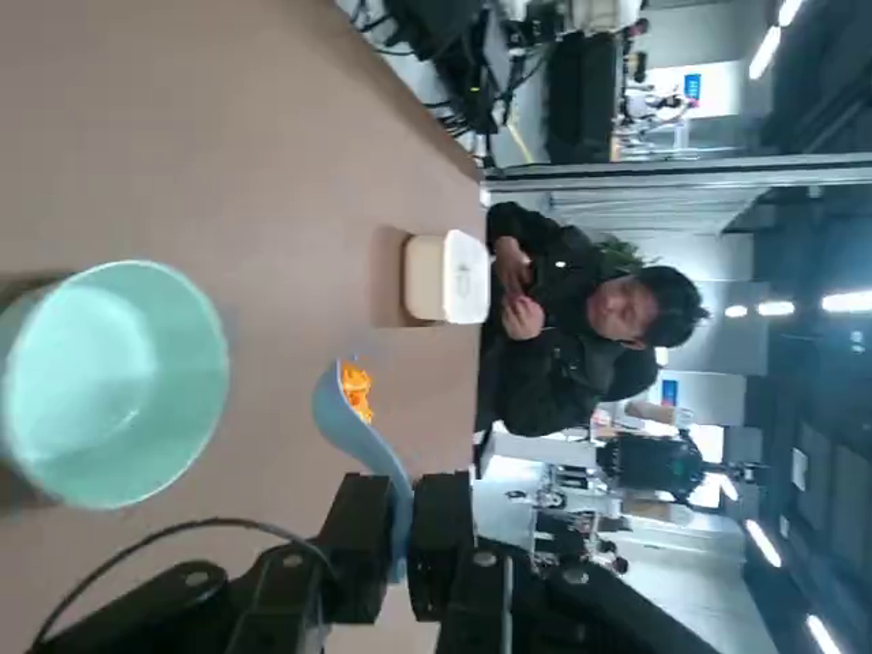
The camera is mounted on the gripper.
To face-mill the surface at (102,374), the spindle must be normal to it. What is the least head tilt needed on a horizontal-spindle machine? 90 degrees
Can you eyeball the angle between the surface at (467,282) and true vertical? 88 degrees
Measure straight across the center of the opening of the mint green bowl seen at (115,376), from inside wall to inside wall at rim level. 11.3 centimetres
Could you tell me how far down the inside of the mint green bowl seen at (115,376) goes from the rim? 4.3 centimetres
